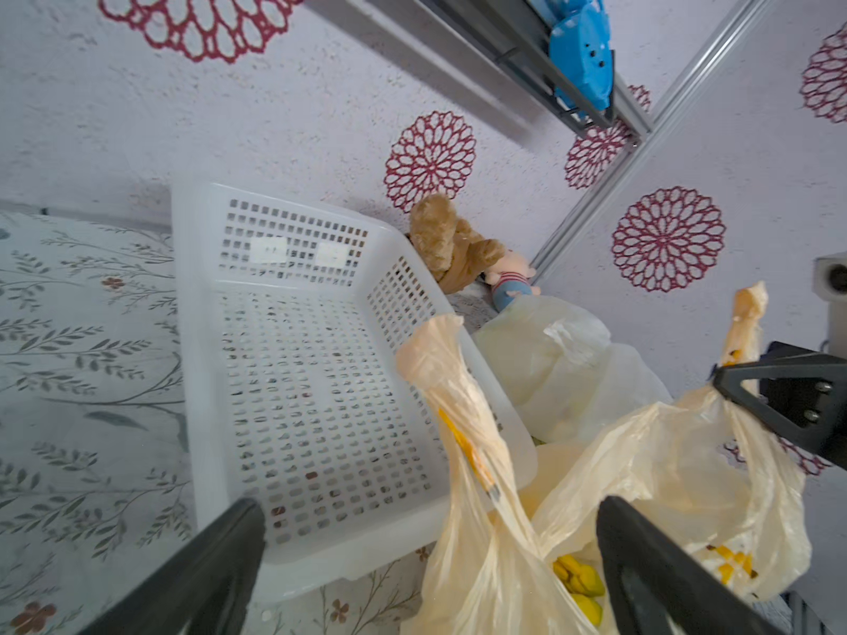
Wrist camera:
Compared with the left side of the image, does the right side show less or more of the white plastic bag @ (575, 380)? More
If the robot kept only the right half of the image, would the part of the white plastic bag @ (575, 380) still be visible? Yes
